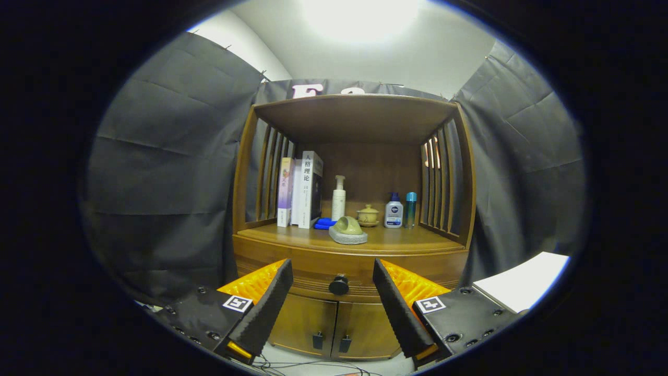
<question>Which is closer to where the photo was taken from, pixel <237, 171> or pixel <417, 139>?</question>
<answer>Pixel <237, 171></answer>
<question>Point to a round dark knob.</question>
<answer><338, 284></answer>
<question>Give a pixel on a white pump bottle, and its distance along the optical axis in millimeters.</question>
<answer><338, 198>, 572 mm</answer>
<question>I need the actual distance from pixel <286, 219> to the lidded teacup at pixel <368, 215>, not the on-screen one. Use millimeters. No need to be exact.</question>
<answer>Around 266 mm</answer>
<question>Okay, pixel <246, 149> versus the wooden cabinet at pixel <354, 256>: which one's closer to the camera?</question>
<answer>The wooden cabinet at pixel <354, 256></answer>
